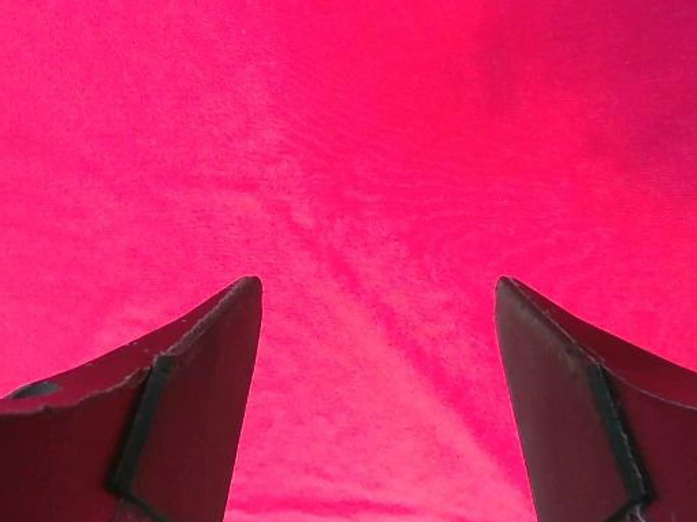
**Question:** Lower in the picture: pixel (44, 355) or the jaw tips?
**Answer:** pixel (44, 355)

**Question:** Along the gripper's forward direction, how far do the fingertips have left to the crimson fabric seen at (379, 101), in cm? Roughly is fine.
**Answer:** 7 cm

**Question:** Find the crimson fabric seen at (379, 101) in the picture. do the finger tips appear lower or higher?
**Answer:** lower

